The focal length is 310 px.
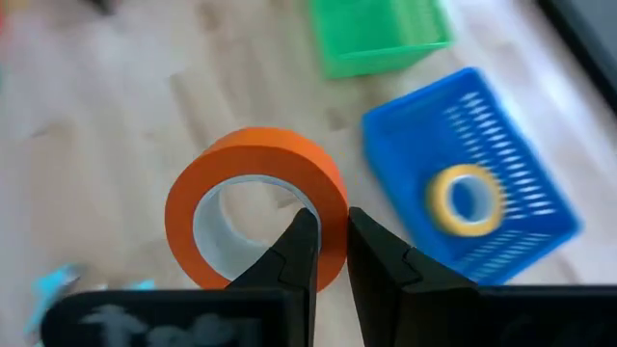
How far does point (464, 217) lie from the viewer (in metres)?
0.276

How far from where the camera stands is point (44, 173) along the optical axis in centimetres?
25.6

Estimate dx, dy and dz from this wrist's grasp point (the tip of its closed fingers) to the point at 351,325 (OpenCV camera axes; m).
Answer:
(0.026, 0.106, 0.147)

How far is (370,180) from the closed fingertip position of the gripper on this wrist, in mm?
183

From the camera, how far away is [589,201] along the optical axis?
0.305 metres

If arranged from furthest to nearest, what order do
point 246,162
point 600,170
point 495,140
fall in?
point 600,170, point 495,140, point 246,162

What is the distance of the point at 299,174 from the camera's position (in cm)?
10.7

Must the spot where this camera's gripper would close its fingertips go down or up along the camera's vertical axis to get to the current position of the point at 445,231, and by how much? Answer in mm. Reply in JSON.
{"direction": "down", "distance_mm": 34}

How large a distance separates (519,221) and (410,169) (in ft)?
0.343

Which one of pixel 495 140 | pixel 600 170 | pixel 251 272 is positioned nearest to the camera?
pixel 251 272

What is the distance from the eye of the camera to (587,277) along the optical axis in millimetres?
289

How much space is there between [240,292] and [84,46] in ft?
1.122

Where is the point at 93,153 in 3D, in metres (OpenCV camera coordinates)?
(-0.180, -0.017, 0.264)

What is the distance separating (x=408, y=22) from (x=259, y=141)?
27.9 cm

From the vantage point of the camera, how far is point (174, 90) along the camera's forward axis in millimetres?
285

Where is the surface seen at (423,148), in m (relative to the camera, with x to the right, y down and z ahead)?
(0.111, -0.023, 0.296)

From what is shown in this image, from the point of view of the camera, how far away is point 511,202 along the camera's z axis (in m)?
0.277

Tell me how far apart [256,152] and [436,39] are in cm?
24.5

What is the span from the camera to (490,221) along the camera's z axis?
265 millimetres

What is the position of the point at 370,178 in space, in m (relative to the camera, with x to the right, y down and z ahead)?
(0.059, 0.005, 0.286)

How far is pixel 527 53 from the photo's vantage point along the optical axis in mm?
338

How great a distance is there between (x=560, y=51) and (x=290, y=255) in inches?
16.64

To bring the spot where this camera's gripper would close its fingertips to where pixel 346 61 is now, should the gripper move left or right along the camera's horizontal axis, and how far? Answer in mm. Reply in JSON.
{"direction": "right", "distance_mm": 24}

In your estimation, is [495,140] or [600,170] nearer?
[495,140]

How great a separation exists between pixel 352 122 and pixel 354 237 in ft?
0.724

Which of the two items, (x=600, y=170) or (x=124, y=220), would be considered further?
(x=600, y=170)

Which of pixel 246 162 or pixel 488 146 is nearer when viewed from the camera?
pixel 246 162
